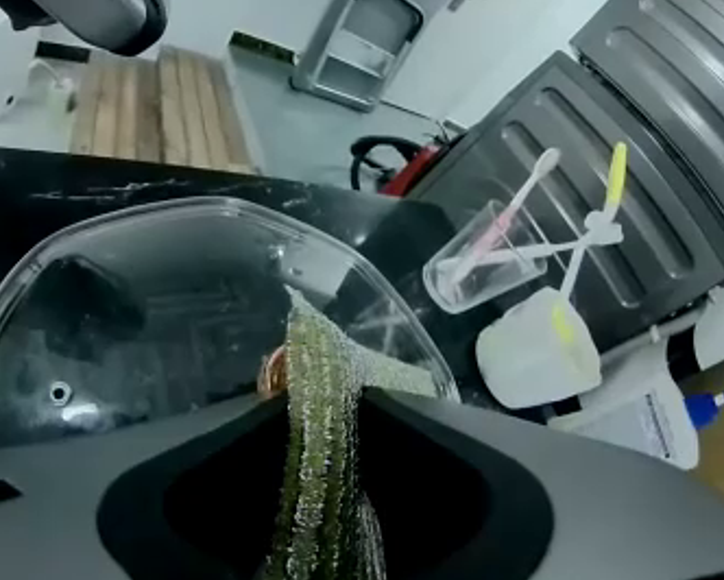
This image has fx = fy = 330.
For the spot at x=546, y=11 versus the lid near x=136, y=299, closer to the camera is the lid near x=136, y=299.
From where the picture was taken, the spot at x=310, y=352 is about 0.11 m away.
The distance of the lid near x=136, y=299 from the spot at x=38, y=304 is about 0.05 m.
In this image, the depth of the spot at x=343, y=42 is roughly 1.38 m.
